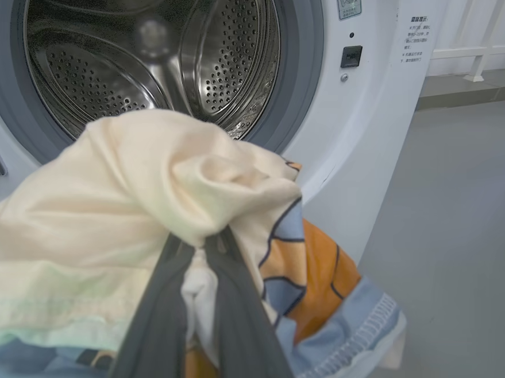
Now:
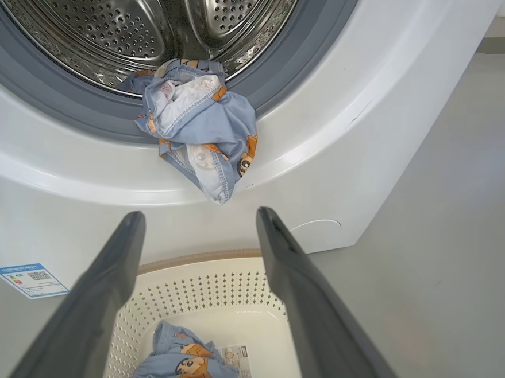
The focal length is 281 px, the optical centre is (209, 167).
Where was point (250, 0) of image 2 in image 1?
[235, 86]
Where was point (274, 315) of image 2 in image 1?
hidden
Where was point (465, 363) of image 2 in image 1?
out of view
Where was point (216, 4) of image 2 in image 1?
[207, 91]
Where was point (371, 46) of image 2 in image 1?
[328, 128]
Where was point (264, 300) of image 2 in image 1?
hidden
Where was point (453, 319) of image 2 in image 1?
[448, 359]
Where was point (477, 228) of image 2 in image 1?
[460, 270]
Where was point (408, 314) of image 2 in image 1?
[406, 358]
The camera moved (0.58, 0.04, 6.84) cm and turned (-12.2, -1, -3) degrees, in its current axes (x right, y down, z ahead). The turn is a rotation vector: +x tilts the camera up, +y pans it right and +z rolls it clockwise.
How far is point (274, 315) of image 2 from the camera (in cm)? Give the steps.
Same point in image 1: hidden, so can't triangulate
Depth ≈ 42.9 cm
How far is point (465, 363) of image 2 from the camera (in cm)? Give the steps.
Same point in image 1: out of view, so can't triangulate
Depth ≈ 36.5 cm
